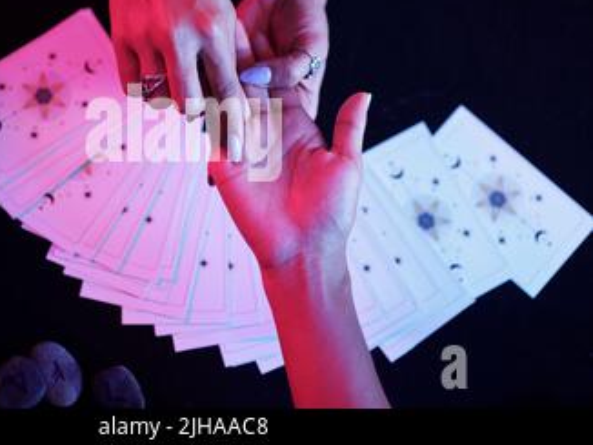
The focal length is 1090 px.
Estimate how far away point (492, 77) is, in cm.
80.1
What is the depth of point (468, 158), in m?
0.783
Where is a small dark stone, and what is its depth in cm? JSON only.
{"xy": [59, 373], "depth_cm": 70.7}
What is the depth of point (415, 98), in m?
0.790
